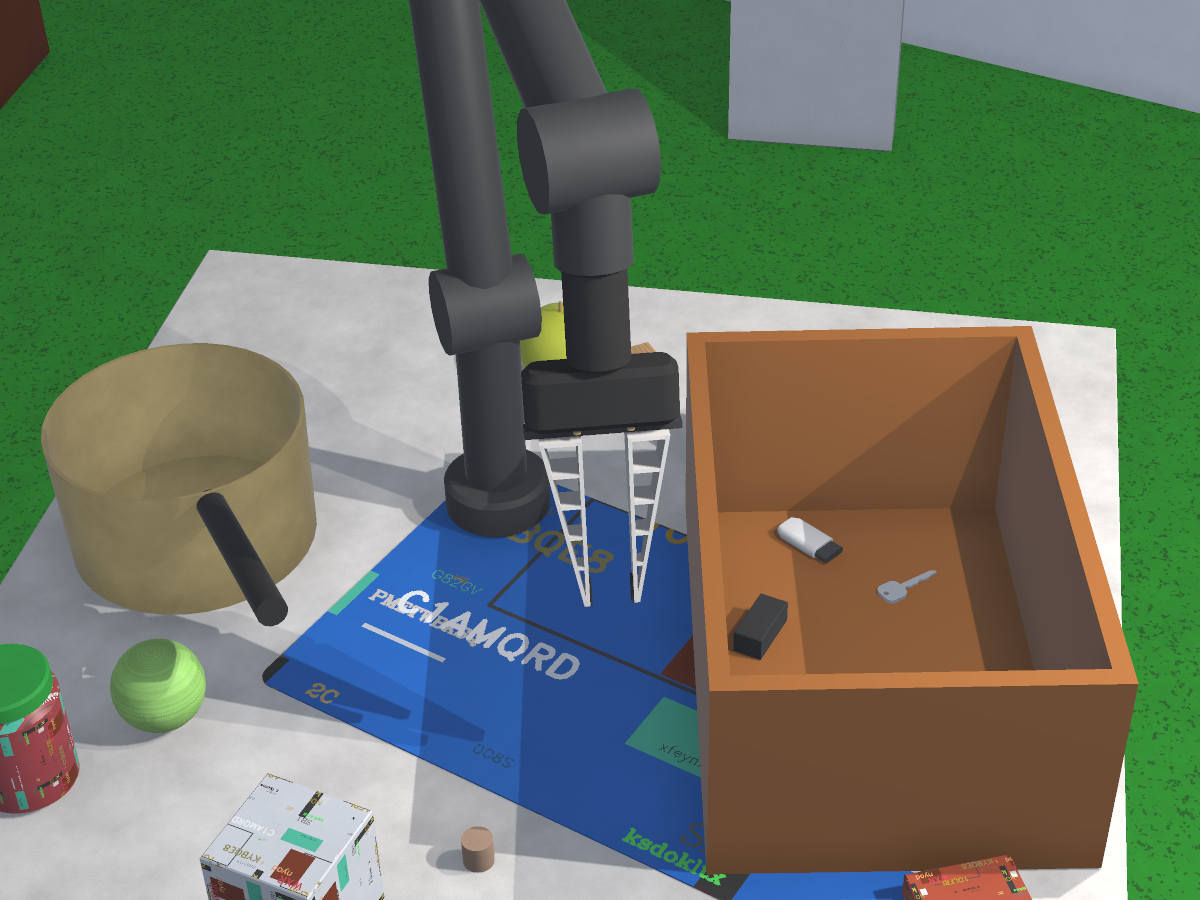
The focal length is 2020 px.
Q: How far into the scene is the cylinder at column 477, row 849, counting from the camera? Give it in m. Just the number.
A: 1.33
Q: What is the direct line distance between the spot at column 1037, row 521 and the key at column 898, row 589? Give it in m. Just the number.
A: 0.13
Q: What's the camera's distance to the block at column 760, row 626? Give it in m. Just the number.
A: 1.49
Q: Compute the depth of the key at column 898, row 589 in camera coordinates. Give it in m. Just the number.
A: 1.54
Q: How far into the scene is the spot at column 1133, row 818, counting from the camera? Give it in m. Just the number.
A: 2.40
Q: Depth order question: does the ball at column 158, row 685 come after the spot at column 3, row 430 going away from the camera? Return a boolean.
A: false
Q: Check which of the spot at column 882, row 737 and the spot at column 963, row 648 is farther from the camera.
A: spot at column 963, row 648
